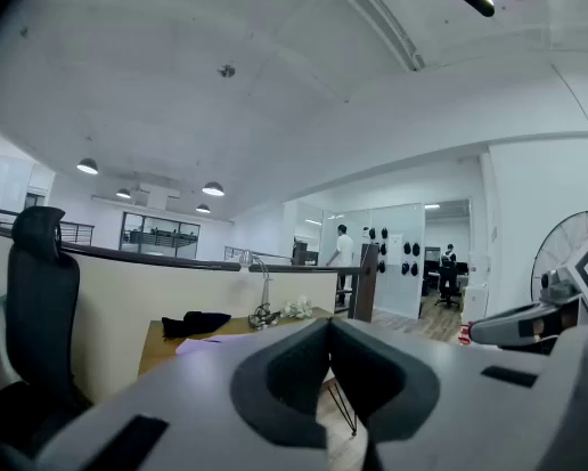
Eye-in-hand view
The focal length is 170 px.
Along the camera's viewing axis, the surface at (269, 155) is 3.89 meters out.
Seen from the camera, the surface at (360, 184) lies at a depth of 4.10 meters.
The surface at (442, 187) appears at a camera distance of 2.48 meters.
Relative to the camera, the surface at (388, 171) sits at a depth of 1.74 meters.
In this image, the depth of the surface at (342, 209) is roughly 4.59 meters.
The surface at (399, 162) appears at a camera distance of 1.50 meters.
